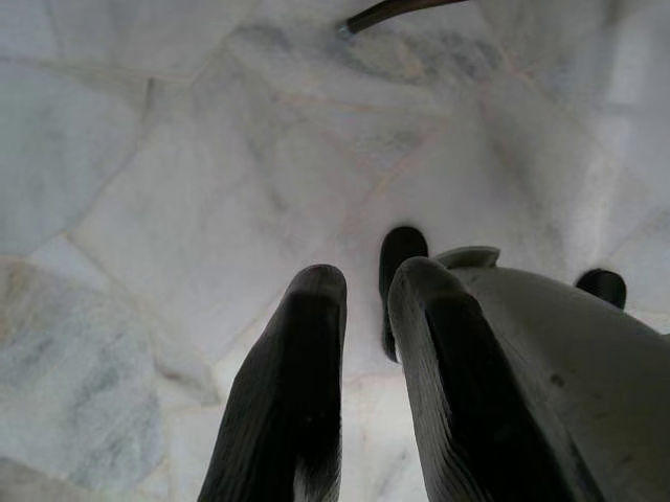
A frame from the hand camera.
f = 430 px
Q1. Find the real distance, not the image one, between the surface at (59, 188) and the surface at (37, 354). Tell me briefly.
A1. I get 0.277m.

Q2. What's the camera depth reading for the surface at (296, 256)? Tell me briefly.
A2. Estimated at 0.654m.

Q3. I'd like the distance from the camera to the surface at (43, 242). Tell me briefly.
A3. Close to 0.683m.

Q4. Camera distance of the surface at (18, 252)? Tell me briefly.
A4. That's 0.688m.

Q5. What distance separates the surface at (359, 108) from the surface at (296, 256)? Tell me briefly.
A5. Estimated: 0.243m.

